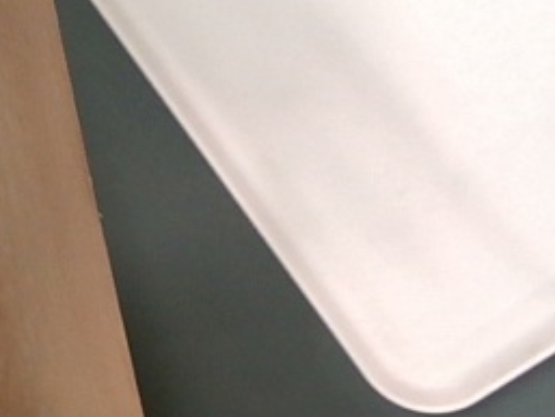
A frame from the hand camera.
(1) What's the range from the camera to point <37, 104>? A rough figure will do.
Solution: 0.22 meters
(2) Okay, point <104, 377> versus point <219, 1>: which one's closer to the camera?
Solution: point <104, 377>
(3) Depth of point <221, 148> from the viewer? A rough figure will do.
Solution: 0.39 meters
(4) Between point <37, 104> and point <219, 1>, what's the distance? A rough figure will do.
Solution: 0.18 meters
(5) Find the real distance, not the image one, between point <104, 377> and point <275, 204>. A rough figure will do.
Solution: 0.18 meters
